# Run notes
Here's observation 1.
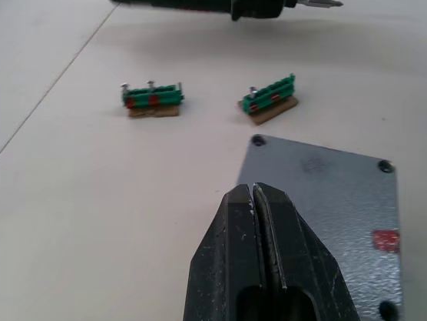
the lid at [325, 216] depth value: 12.4 centimetres
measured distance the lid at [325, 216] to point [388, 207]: 2.9 centimetres
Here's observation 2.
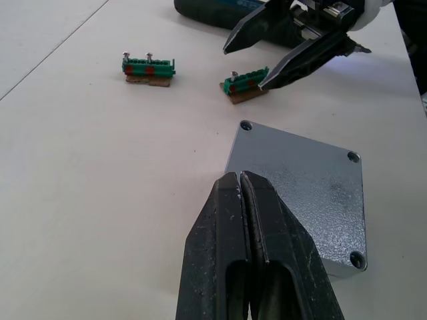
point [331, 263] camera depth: 12.6 centimetres
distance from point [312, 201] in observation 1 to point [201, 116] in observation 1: 13.0 centimetres
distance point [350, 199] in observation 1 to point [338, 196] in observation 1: 0.5 centimetres
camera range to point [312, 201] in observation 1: 12.8 centimetres
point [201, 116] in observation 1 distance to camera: 23.6 centimetres
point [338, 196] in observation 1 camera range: 12.9 centimetres
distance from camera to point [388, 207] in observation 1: 12.5 centimetres
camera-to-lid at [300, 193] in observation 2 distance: 13.5 centimetres
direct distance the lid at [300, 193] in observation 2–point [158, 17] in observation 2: 27.2 centimetres
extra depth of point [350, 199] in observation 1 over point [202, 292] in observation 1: 7.0 centimetres
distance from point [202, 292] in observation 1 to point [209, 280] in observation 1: 0.3 centimetres
